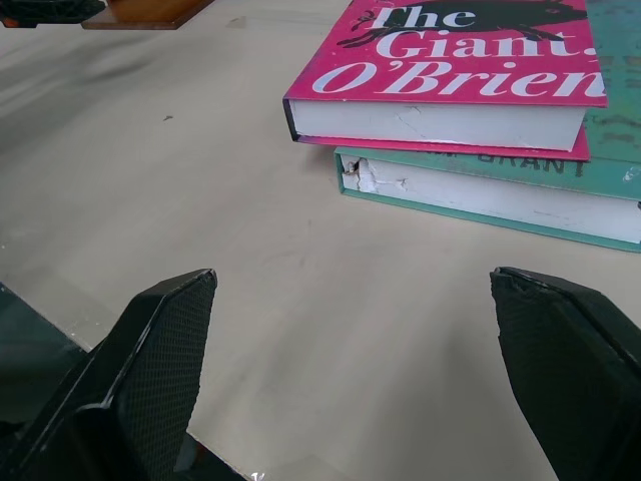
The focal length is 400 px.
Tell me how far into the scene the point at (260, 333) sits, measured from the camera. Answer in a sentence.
The point at (260, 333) lies at roughly 200 mm from the camera.
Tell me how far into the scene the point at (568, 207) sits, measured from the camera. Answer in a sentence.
The point at (568, 207) lies at roughly 200 mm from the camera.
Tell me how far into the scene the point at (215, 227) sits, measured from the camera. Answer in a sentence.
The point at (215, 227) lies at roughly 251 mm from the camera.
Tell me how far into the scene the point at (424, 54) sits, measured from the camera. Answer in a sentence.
The point at (424, 54) lies at roughly 230 mm from the camera.
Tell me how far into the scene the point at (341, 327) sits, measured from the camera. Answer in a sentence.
The point at (341, 327) lies at roughly 196 mm from the camera.
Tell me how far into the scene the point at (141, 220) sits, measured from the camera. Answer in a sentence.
The point at (141, 220) lies at roughly 267 mm from the camera.
